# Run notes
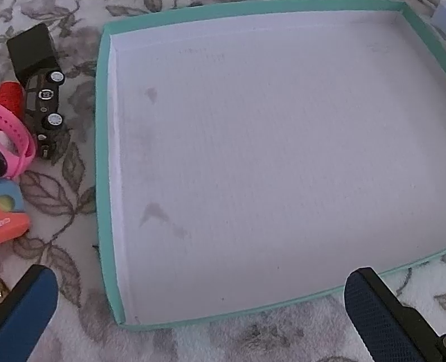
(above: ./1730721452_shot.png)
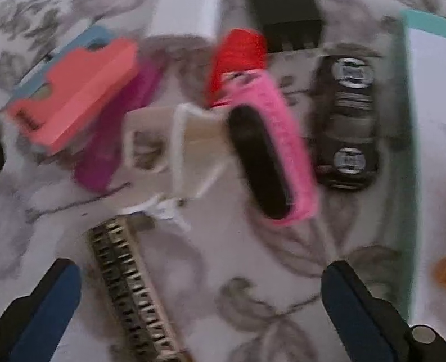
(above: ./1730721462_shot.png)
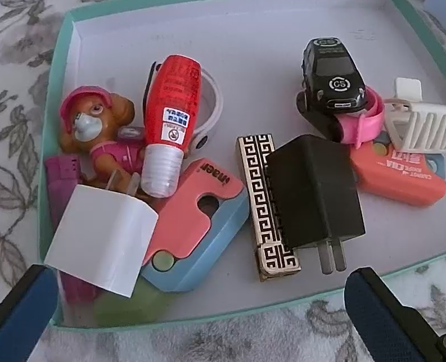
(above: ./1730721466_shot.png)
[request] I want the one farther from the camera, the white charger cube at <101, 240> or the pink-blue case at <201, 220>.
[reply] pink-blue case
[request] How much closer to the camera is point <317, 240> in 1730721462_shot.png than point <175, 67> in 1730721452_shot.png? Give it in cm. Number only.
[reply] 11.2
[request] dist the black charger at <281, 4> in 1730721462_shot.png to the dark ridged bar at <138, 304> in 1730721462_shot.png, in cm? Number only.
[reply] 16.8
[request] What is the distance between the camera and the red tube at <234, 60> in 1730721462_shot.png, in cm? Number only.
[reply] 16.5
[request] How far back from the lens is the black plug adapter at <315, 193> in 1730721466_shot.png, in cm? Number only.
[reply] 15.5
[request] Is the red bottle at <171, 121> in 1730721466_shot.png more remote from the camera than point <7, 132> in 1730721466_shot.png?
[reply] Nope
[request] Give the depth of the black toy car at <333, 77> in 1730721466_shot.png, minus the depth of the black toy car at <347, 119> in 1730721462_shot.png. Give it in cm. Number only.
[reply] 2.8
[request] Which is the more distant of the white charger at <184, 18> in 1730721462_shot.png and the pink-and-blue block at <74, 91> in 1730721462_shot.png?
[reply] white charger
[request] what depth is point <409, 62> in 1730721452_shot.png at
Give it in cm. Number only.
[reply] 27.2
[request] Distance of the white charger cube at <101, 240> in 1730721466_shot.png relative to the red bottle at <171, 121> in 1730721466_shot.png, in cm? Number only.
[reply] 6.6
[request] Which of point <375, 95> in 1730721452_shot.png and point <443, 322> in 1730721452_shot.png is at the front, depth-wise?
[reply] point <443, 322> in 1730721452_shot.png
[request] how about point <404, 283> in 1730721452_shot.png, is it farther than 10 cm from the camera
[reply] Yep
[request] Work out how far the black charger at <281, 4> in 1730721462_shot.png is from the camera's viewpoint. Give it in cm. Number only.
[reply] 17.3
